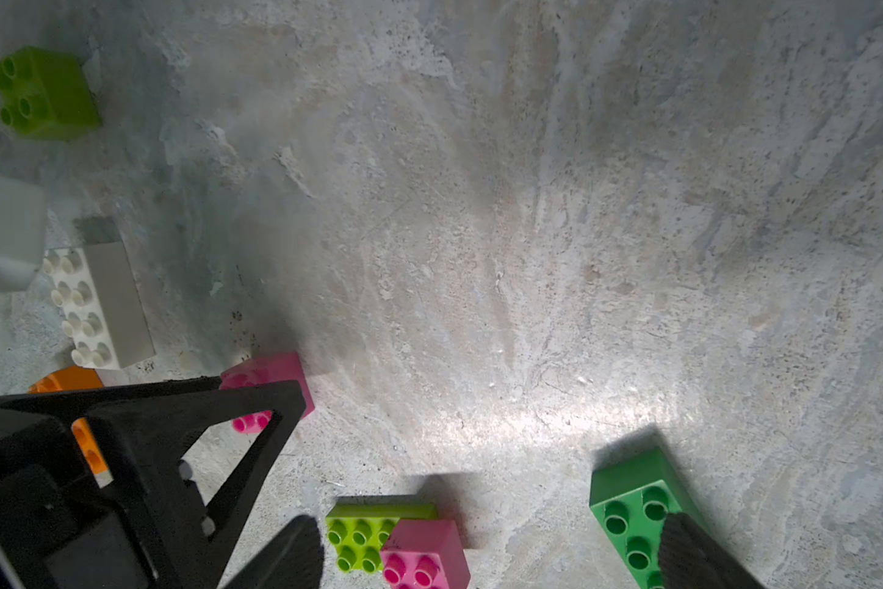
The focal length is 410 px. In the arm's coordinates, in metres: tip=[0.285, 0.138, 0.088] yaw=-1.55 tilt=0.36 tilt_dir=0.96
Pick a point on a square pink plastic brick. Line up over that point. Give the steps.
Square pink plastic brick: pixel (426, 570)
Spot straight below the gripper: (545, 377)
Error right in the picture ≈ -0.044 m
Error up in the picture ≈ -0.076 m
Picture right, in the arm's axes = (cos(yaw), sin(yaw)) = (cos(-1.55), sin(-1.55)) = (0.021, -1.000)
Picture up, in the arm's axes = (-sin(yaw), cos(yaw)) = (1.000, 0.021)
Move = error right × picture right + error up × picture up = -0.044 × (0.021, -1.000) + (-0.076) × (1.000, 0.021) = (-0.077, 0.042) m
New position = tip + move = (0.285, 0.138) + (-0.077, 0.042) = (0.208, 0.180) m
Length of the move = √((-0.077)² + 0.042²) = 0.088 m
Lined up already (within 0.02 m)? 0.088 ≥ 0.02, so no
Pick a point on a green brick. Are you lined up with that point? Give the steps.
Green brick: pixel (361, 525)
Spot straight below the gripper: (545, 377)
Error right in the picture ≈ -0.091 m
Error up in the picture ≈ -0.085 m
Picture right, in the arm's axes = (cos(yaw), sin(yaw)) = (cos(-1.55), sin(-1.55)) = (0.021, -1.000)
Picture up, in the arm's axes = (-sin(yaw), cos(yaw)) = (1.000, 0.021)
Move = error right × picture right + error up × picture up = -0.091 × (0.021, -1.000) + (-0.085) × (1.000, 0.021) = (-0.087, 0.089) m
New position = tip + move = (0.285, 0.138) + (-0.087, 0.089) = (0.198, 0.227) m
Length of the move = √((-0.087)² + 0.089²) = 0.124 m
Lined up (within 0.02 m)? 0.124 ≥ 0.02, so no
